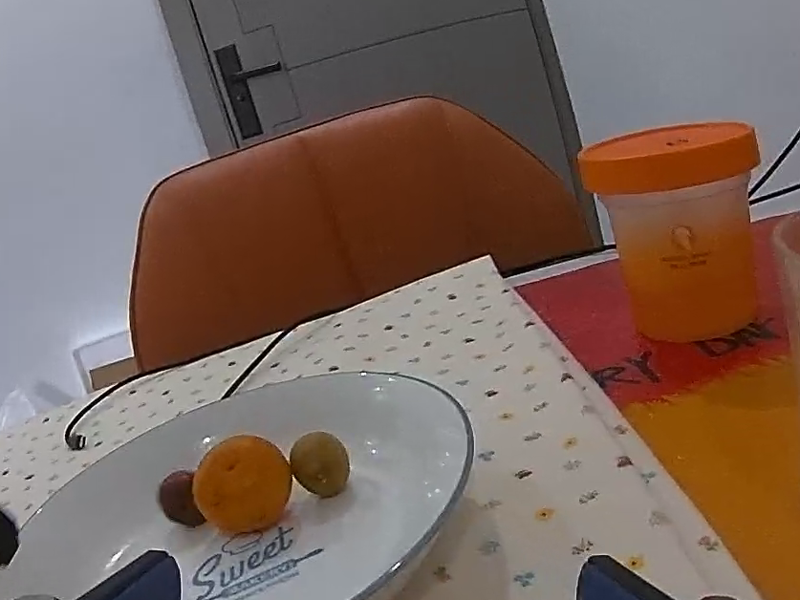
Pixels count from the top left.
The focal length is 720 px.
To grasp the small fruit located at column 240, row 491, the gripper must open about 0.041 metres.
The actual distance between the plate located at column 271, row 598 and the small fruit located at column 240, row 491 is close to 0.056 metres.
